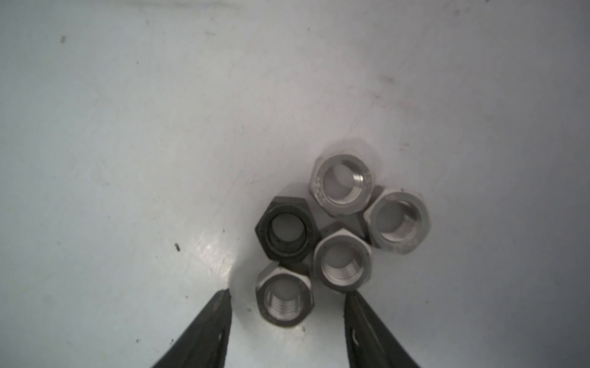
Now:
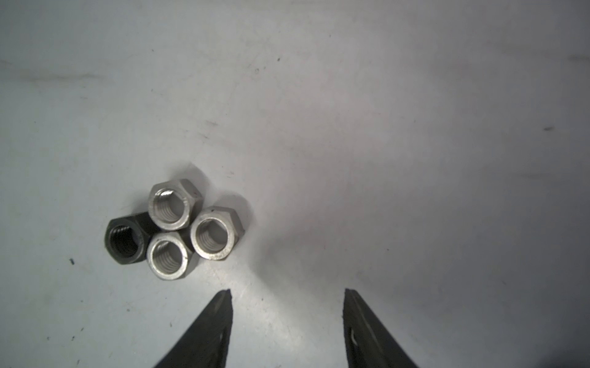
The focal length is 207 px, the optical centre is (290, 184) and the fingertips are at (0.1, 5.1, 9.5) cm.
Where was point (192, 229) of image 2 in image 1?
[373, 214]
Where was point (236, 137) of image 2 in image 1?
[418, 98]
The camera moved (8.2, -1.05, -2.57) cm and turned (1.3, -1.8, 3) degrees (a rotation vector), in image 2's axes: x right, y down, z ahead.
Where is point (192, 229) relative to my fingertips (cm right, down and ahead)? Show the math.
Same point in image 1: (373, 214)
Lens distortion: small
Without the rotation = (373, 214) rotated by (-1.3, 1.8, -3) degrees = (383, 215)
Disparity in x = 383 - 192 = 191 px
Pixels from centre = 383 - 290 = 93 px
Depth = (focal length · move right - pixels from centre · move ahead) / disparity = (207 · 8.2 - 93 · (-2.57)) / 191 = (1697.4 - (-239.01)) / 191 = 1936.41 / 191 = 10.1 cm
Right of the camera = (x - centre x) · depth / focal length = (192 - 290) · 10.1 / 207 = -4.8 cm
Down from the camera = (y - centre y) · depth / focal length = (229 - 184) · 10.1 / 207 = 2.2 cm
From the fingertips = (right, down, depth) - fingertips = (-4.8, 2.2, 10.1) - (0.1, 5.1, 9.5) = (-4.9, -2.9, 0.6) cm
Is that point where the fingertips would close? no
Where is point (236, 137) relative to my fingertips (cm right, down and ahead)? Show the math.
Same point in image 1: (418, 98)
Lens distortion: small
Without the rotation = (418, 98) rotated by (-1.3, 1.8, -3) degrees = (421, 95)
Disparity in x = 421 - 236 = 185 px
Pixels from centre = 421 - 290 = 131 px
Depth = (focal length · move right - pixels from centre · move ahead) / disparity = (207 · 8.2 - 131 · (-2.57)) / 185 = (1697.4 - (-336.67)) / 185 = 2034.07 / 185 = 11.0 cm
Right of the camera ≈ -2.8 cm
Down from the camera ≈ -2.3 cm
From the fingertips = (right, down, depth) - fingertips = (-2.8, -2.3, 11.0) - (0.1, 5.1, 9.5) = (-2.9, -7.4, 1.5) cm
Is that point where the fingertips would close? no
